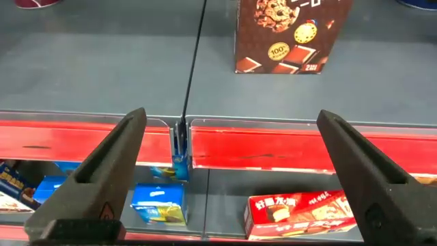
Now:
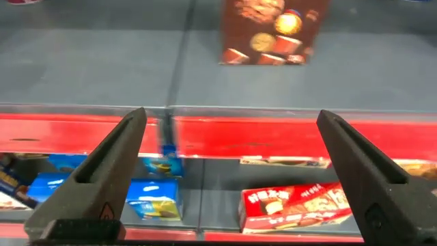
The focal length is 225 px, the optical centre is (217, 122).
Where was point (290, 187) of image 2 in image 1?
[297, 194]
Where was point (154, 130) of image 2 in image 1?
[166, 139]
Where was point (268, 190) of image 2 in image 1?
[275, 197]
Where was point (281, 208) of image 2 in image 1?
[288, 215]
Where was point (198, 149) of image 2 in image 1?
[211, 160]
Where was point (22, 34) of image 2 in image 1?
[34, 39]
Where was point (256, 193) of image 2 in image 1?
[263, 199]
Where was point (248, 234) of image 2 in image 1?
[253, 240]
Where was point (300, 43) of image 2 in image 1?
[316, 52]
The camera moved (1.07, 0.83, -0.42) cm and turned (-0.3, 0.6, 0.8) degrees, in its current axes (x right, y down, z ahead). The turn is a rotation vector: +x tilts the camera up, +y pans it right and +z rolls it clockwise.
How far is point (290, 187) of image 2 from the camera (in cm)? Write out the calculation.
Match in image 1: (297, 194)
Lens distortion: small
Corrected for the turn = (297, 194) rotated by (0.3, -0.6, -0.8) degrees = (295, 191)
Disparity in x = 295 - 290 = 5 px, too small to triangulate
Depth: about 46.5 cm
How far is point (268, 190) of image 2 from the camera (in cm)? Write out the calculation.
Match in image 1: (275, 197)
Lens distortion: small
Corrected for the turn = (275, 197) rotated by (0.3, -0.6, -0.8) degrees = (273, 195)
Disparity in x = 273 - 268 = 5 px, too small to triangulate
Depth: about 46.1 cm
